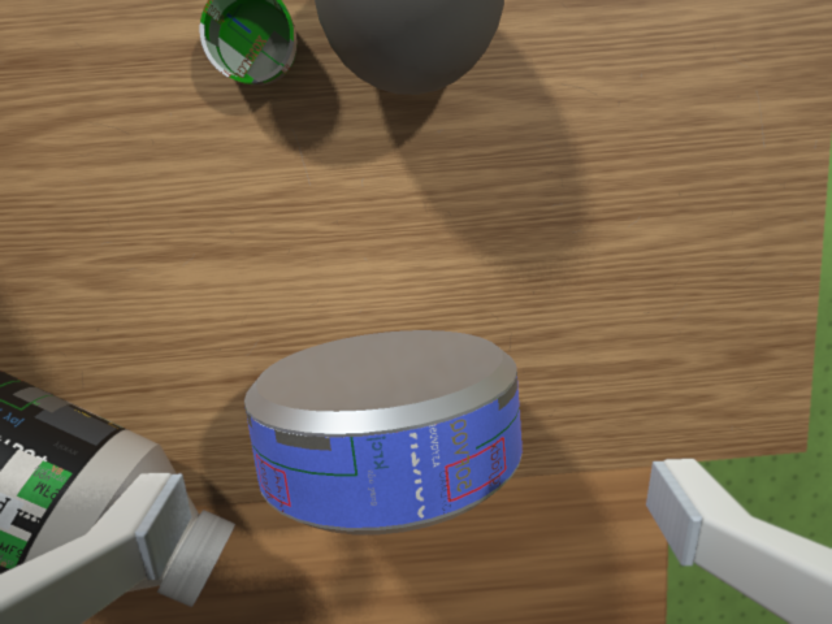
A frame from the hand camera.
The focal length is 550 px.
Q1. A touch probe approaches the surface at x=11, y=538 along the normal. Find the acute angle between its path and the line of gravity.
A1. roughly 8 deg

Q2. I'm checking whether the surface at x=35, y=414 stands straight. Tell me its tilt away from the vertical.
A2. roughly 9 deg

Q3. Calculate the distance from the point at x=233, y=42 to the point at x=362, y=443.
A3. roughly 5.7 inches

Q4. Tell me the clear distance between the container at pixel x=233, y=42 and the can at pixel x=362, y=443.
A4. roughly 3.6 inches

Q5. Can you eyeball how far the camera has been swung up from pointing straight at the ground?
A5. roughly 12 deg

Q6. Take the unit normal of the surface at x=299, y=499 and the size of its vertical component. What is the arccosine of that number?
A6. roughly 31 deg

